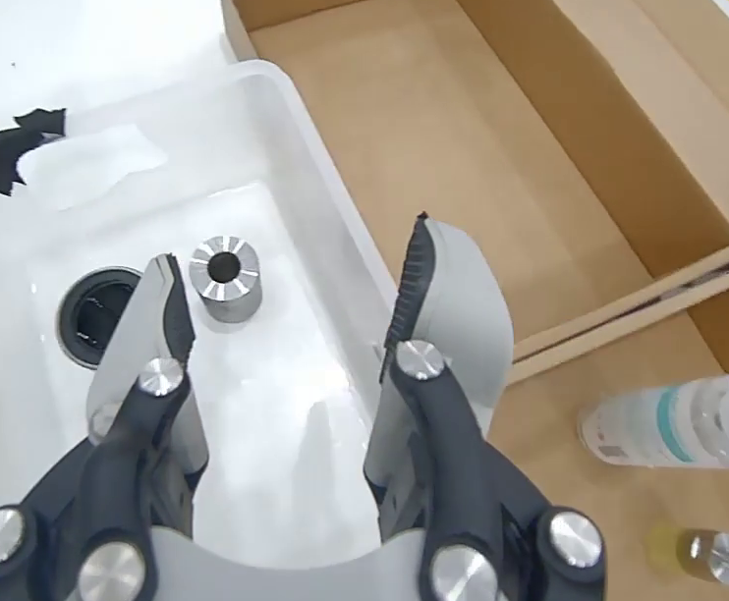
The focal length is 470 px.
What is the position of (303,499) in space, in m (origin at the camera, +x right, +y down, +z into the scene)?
(-0.036, 0.110, 0.269)

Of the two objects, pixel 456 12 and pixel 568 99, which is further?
pixel 456 12

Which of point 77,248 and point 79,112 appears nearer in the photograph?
point 79,112

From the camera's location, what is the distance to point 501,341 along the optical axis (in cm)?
10.3

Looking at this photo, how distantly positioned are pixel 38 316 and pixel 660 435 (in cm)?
34.6

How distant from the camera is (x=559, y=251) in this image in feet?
1.09

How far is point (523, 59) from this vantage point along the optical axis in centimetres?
35.9

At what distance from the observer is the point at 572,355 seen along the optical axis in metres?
0.24

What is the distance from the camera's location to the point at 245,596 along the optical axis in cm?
5.8

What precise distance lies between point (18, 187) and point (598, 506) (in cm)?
36.8

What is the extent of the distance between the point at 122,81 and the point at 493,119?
0.29 meters

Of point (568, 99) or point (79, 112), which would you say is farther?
point (568, 99)

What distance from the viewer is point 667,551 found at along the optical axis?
0.916ft

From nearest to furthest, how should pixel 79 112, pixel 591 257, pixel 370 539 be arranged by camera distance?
pixel 79 112 < pixel 370 539 < pixel 591 257

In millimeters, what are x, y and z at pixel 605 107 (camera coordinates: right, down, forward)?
(160, -130, 317)

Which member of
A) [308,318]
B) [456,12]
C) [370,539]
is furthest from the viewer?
[456,12]

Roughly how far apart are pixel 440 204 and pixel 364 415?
152 mm

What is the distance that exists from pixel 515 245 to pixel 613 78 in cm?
12.5

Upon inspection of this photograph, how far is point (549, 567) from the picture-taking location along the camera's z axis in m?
0.07

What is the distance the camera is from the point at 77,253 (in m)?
0.28

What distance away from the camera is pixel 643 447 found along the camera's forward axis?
25.0 centimetres

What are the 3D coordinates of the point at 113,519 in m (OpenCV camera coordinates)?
(-0.035, 0.030, 0.063)

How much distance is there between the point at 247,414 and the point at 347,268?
0.11 m
